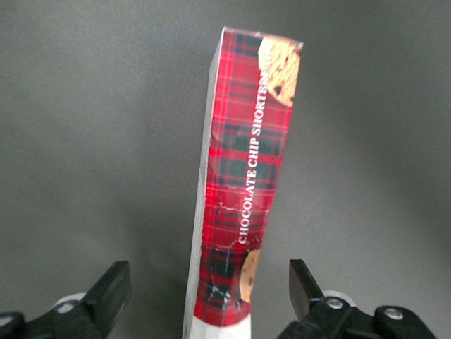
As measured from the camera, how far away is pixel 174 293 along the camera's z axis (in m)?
0.225

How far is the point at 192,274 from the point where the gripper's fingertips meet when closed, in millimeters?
19

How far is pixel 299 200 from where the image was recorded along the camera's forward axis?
0.235 meters

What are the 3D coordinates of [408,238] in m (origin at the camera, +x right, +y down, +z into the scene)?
(0.175, 0.064, 0.263)

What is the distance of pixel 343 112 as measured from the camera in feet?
0.758

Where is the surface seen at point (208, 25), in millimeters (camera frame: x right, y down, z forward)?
(-14, -108, 200)

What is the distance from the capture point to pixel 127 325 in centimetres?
22.1

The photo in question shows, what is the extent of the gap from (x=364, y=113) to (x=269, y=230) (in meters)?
0.129

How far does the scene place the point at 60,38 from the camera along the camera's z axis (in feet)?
0.601

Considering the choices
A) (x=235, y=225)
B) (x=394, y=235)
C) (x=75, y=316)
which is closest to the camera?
(x=75, y=316)

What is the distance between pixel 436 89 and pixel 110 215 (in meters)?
0.298

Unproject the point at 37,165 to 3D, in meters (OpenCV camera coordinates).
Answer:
(-0.134, -0.006, 0.191)

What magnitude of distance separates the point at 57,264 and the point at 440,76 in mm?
357

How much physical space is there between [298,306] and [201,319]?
0.049 metres

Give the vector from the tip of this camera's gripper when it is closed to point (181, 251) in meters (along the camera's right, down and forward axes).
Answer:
(-0.025, 0.011, 0.058)

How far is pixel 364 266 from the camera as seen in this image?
258 millimetres

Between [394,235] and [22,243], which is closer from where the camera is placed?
[22,243]

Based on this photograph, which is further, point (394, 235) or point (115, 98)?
point (394, 235)

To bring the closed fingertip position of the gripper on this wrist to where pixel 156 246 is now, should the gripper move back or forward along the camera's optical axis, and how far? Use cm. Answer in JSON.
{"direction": "forward", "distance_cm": 5.3}

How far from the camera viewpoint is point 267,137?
0.429 ft

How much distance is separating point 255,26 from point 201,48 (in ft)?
0.149

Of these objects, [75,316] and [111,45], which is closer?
[75,316]

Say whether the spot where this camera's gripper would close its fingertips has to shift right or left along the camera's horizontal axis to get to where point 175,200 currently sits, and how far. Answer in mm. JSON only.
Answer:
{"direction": "left", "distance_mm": 28}

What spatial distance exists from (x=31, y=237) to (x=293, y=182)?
20.5 cm

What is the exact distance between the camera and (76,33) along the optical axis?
184mm

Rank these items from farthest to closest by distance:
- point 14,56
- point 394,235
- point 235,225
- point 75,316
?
1. point 394,235
2. point 14,56
3. point 235,225
4. point 75,316

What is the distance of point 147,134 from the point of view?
20.3 cm
